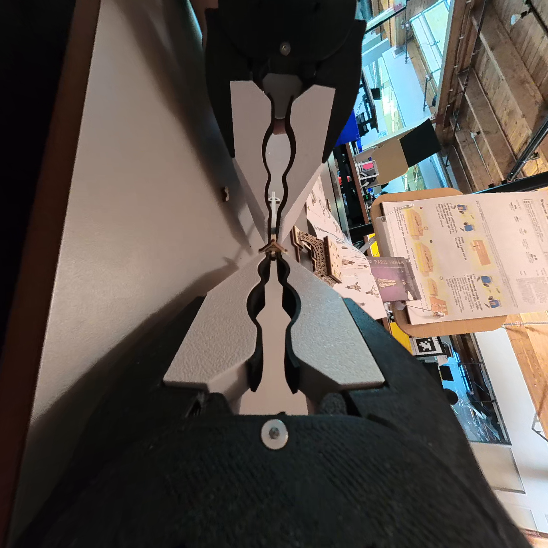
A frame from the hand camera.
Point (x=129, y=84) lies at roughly 4.4 in from the camera.
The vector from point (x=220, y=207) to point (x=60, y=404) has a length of 5.0 in.
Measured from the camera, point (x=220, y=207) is 6.2 in away.
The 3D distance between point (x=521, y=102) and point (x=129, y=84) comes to 239.2 in.
